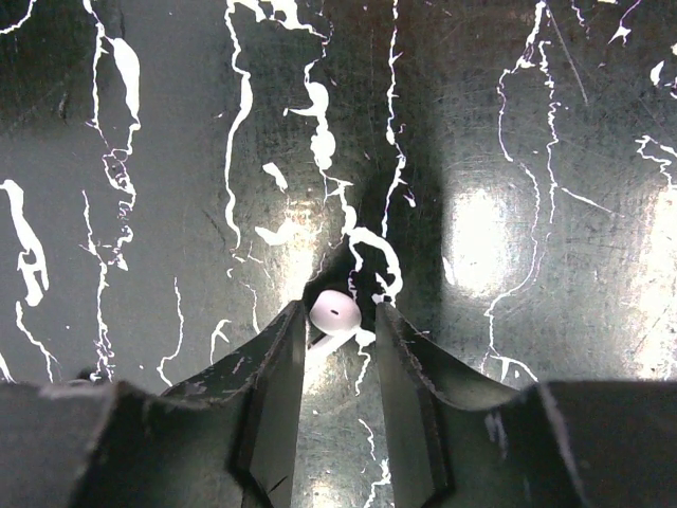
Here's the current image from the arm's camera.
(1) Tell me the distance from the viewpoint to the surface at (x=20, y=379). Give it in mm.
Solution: 185
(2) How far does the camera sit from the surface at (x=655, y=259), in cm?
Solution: 13.5
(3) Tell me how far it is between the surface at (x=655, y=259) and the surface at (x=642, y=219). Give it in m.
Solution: 0.014
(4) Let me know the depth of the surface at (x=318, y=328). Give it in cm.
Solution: 15.6
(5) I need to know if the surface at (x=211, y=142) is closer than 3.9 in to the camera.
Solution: no
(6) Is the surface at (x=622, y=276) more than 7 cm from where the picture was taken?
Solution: yes
